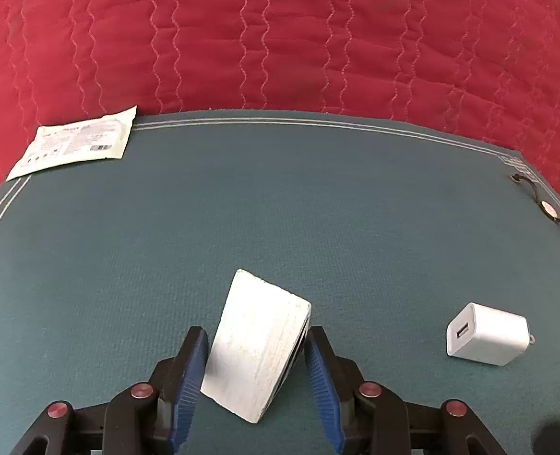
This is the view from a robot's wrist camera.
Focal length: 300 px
Prompt: Taking the paper packet at (x=75, y=145) as the reference, how far behind it is point (x=409, y=40) in depth? Roughly is fine.
Response: 52 millimetres

Prompt: Which of the two, the white block at (x=257, y=345) or the green mat at (x=113, y=280), is further from the camera?
Response: The green mat

Prompt: depth from camera for point (x=256, y=403)
Roughly is fine.
Response: 99 millimetres

